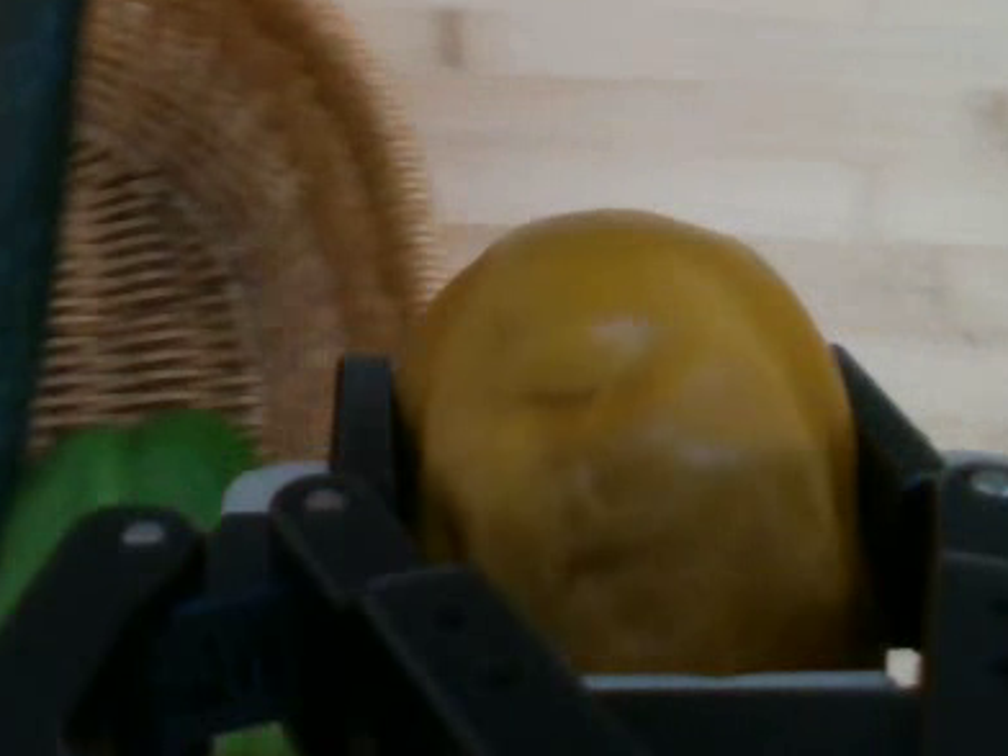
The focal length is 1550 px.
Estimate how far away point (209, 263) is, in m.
0.418
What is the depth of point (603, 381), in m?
0.149
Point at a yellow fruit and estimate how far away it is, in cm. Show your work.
Location: (626, 412)
Opposite edges: (420, 459), (851, 430)
Span in pixels = sqrt((851 - 420)^2 + (459 - 430)^2) = 432 px
Actual span: about 4.3 cm
Distance = focal length * actual span / span in pixels = 1550 * 4.3 / 432 = 15.4 cm
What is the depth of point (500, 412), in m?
0.152
